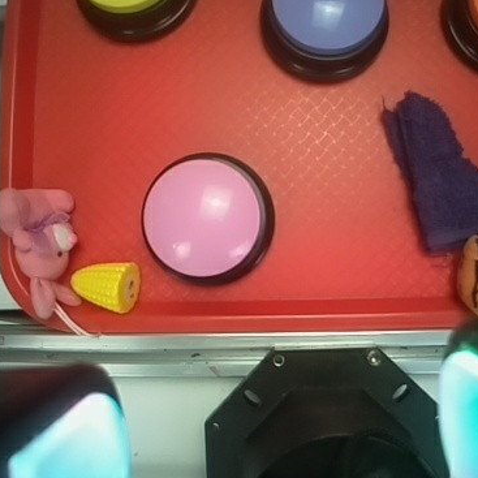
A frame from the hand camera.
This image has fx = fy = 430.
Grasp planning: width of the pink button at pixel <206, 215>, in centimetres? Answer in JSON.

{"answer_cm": 8.2}

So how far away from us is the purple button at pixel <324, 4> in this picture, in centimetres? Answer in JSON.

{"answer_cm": 26.6}

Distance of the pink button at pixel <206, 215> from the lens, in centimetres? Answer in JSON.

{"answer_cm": 26.2}

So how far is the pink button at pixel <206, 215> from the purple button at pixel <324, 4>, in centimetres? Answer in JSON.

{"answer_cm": 15.2}

